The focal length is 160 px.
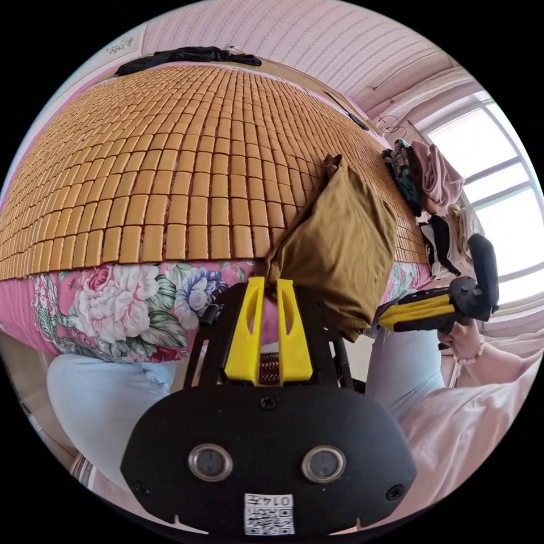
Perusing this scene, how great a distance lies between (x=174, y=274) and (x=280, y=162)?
281 millimetres

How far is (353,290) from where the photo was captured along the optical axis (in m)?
0.270

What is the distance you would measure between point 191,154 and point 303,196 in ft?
0.711

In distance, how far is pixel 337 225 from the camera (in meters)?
0.271

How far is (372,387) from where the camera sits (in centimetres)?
31.8

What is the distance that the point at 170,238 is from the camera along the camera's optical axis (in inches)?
6.71

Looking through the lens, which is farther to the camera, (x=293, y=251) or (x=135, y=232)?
(x=293, y=251)

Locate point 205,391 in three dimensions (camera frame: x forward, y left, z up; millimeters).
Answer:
(48, 26, -43)

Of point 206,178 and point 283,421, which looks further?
point 206,178

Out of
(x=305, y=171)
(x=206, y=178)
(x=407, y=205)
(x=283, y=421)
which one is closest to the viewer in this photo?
(x=283, y=421)

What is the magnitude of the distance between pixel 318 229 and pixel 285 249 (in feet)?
0.224

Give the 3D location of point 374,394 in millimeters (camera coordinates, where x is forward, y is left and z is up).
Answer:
(295, -257, -298)

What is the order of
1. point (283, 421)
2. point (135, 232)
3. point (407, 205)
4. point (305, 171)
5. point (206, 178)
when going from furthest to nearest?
point (407, 205), point (305, 171), point (206, 178), point (135, 232), point (283, 421)

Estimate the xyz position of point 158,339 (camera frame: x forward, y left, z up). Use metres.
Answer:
(0.160, 0.146, -0.077)

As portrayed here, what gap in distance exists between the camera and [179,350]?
0.176 m

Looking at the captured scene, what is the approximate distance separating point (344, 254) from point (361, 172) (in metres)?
0.413

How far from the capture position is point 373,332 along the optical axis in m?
0.525

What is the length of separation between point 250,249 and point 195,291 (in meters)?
0.091

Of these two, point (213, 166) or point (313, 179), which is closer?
point (213, 166)

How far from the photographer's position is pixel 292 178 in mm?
279

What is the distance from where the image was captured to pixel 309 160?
321mm

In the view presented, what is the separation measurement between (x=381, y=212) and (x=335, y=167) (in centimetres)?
17.2

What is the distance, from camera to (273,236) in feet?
0.767
